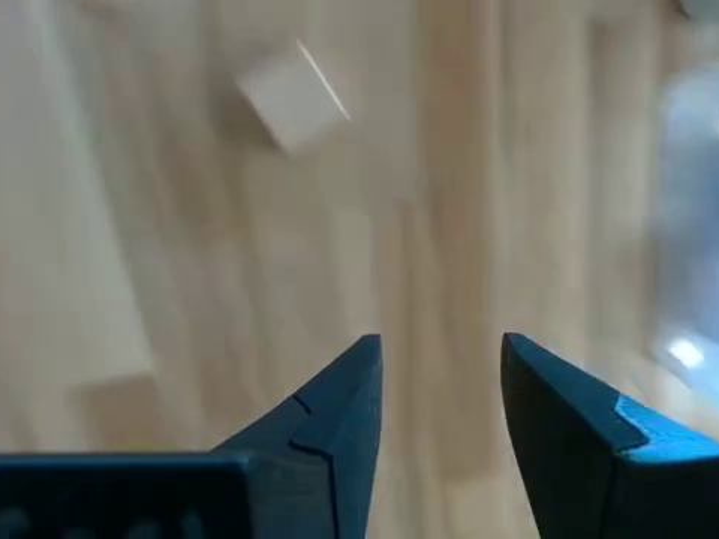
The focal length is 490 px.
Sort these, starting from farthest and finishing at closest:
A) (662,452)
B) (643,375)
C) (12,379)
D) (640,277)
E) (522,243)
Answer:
(643,375) → (640,277) → (522,243) → (12,379) → (662,452)

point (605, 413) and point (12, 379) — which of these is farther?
point (12, 379)

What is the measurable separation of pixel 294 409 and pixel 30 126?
0.567 feet

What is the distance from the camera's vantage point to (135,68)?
18.8 cm

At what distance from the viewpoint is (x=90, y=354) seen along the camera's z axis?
0.210 meters

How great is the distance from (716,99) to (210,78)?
0.273 meters

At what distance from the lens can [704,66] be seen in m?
0.254

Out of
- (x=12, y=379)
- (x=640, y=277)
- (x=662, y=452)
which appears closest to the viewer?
(x=662, y=452)

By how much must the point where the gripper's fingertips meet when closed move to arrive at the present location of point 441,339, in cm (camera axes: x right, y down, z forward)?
(2.3, 1.8, 14.5)

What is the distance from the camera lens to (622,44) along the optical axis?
0.778 feet

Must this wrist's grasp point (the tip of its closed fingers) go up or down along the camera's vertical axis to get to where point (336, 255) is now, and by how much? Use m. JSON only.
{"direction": "up", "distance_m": 0.025}

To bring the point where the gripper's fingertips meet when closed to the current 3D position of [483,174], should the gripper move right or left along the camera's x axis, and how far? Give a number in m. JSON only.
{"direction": "right", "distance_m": 0.041}

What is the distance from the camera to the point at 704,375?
0.316 m

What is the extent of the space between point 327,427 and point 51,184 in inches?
6.90

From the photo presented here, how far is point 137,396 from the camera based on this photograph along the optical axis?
0.718ft

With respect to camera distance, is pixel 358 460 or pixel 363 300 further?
pixel 363 300

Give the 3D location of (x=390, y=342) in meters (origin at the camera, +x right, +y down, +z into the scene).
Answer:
(0.016, 0.037, 0.245)

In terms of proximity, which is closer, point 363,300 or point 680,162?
point 363,300

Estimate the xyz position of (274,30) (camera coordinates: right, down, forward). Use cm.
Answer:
(-3.3, -9.5, 19.7)

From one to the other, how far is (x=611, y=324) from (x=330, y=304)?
174 millimetres

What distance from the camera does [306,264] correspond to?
0.224 meters

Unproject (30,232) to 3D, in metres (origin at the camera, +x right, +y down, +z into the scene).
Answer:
(-0.124, -0.014, 0.193)

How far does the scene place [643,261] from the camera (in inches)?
10.88

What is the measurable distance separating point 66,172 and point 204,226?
52 millimetres

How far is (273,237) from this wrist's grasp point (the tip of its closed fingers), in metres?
0.128

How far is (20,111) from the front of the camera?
0.183 meters

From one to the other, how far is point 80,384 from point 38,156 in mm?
92
